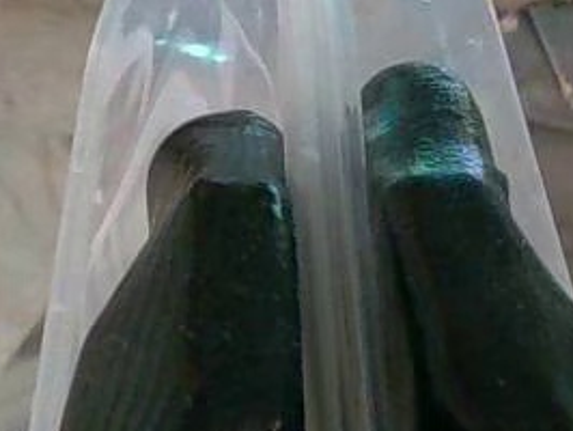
What distance separates the spot at (242,1) from the camera? Give it in meters. No need to be exact.
Answer: About 0.14 m
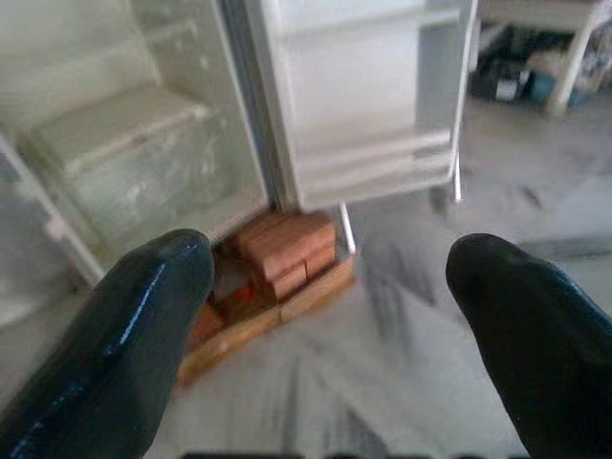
What distance separates the spot at (84,195) from the camera? Give it in meters. No need to be exact.
Answer: About 0.72 m
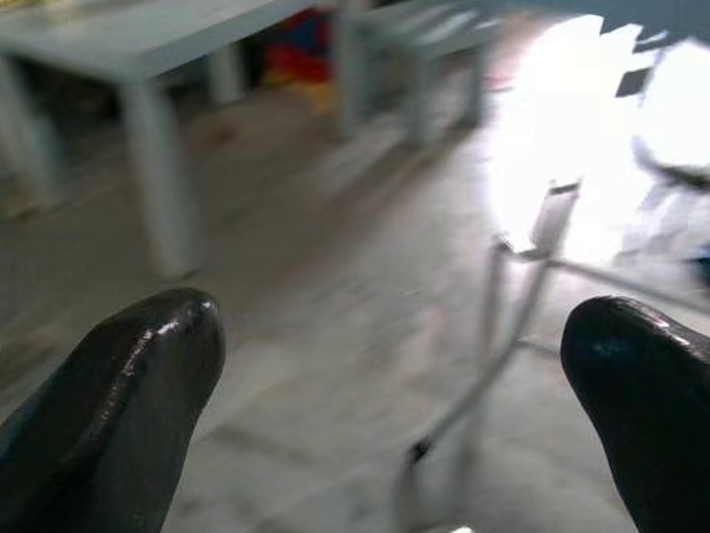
What distance separates the spot at (392,348) from the camera? Give it in meters. No need to be exact.
Answer: About 1.01 m
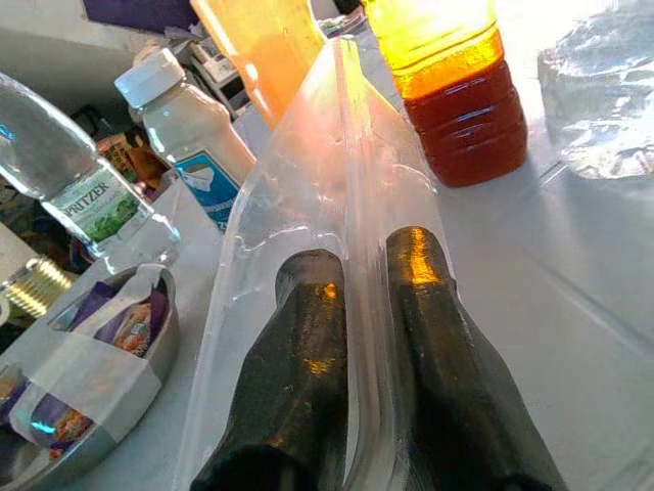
What distance separates the spot at (608,263) from the camera? Give it in meters. No need to be exact.
Answer: About 0.15 m
